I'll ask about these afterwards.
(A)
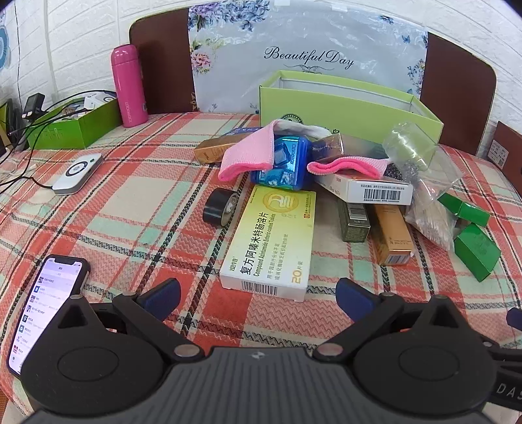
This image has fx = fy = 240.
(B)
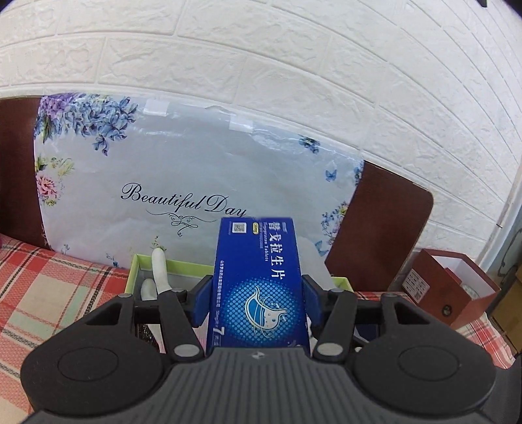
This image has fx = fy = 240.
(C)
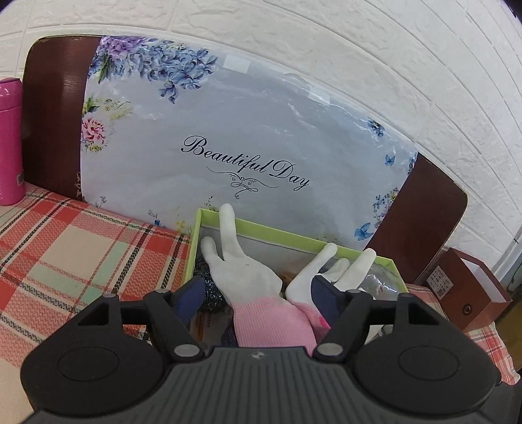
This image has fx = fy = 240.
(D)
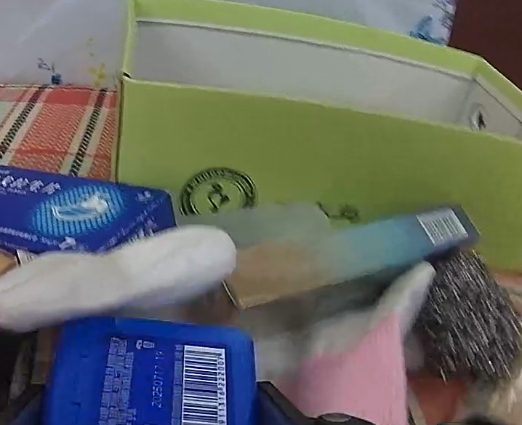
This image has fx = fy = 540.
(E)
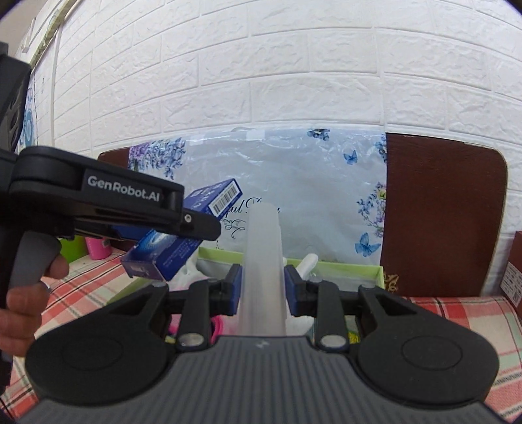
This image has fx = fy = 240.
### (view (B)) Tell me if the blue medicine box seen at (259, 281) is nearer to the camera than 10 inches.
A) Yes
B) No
A

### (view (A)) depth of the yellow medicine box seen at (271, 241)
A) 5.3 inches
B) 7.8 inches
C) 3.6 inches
B

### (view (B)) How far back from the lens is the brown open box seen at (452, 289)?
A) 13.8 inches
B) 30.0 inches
A

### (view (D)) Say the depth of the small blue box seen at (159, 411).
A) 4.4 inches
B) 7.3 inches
A

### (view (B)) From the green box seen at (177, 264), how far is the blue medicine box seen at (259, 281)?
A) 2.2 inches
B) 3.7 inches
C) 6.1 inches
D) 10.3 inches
C

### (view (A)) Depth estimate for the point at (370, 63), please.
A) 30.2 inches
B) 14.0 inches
B

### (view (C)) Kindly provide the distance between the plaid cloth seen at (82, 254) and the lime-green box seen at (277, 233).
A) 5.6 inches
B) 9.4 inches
B

